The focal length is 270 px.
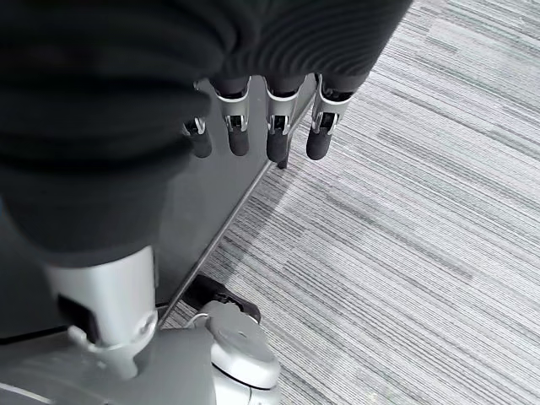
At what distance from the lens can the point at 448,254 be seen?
1.820ft

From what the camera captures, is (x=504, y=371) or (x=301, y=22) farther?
(x=504, y=371)

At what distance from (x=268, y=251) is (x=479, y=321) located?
1.408ft

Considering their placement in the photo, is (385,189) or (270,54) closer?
(270,54)

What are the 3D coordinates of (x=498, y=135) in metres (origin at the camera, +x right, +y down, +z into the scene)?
(0.558, -0.185, 0.619)

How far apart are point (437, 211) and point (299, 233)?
0.299 m

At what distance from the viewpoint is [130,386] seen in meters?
0.145

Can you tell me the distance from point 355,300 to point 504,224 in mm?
356

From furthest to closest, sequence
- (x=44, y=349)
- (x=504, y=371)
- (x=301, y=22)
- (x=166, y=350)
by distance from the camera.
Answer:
1. (x=504, y=371)
2. (x=166, y=350)
3. (x=44, y=349)
4. (x=301, y=22)

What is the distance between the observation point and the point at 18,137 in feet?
0.165

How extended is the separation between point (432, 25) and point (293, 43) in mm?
918

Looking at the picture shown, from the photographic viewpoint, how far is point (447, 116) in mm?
639

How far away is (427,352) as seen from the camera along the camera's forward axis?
510mm

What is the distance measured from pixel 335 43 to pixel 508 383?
0.705 meters

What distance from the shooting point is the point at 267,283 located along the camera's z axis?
56.3 centimetres

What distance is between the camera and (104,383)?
137mm

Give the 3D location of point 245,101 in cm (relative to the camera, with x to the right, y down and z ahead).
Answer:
(-0.6, -6.0, 14.1)

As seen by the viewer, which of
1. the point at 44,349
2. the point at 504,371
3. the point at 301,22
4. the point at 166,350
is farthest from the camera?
the point at 504,371

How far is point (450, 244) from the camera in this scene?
56.0cm

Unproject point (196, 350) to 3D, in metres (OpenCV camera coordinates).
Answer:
(-0.046, 0.102, 0.202)

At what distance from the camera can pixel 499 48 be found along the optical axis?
0.680 metres

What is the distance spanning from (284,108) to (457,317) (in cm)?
59.3

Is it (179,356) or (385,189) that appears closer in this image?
(179,356)
